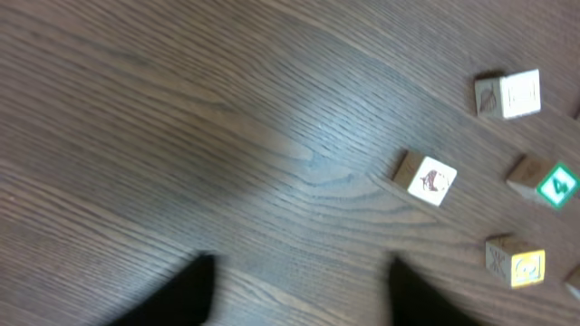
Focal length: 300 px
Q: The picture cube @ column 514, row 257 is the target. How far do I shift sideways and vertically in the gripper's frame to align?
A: right 7 inches, down 4 inches
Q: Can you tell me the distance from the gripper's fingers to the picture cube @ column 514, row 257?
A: approximately 10 inches
